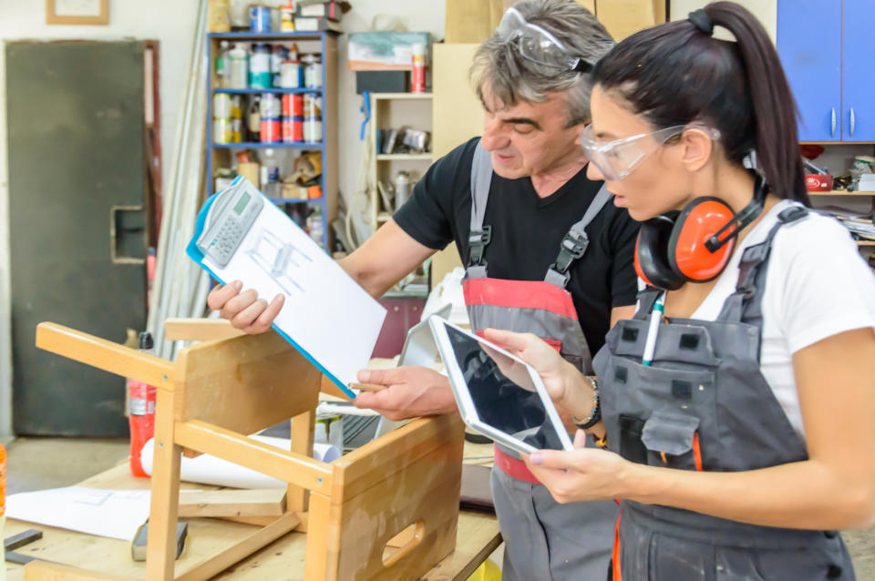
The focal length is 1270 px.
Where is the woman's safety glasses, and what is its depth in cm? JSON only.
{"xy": [630, 148], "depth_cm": 149.6}
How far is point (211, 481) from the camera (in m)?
2.033
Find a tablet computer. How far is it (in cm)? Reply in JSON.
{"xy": [498, 392], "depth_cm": 156.2}
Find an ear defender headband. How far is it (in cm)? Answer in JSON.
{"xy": [693, 240], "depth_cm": 145.8}
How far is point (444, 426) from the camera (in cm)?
174.4
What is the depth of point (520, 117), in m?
1.829
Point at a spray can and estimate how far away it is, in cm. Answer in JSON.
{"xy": [140, 411], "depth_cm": 213.1}
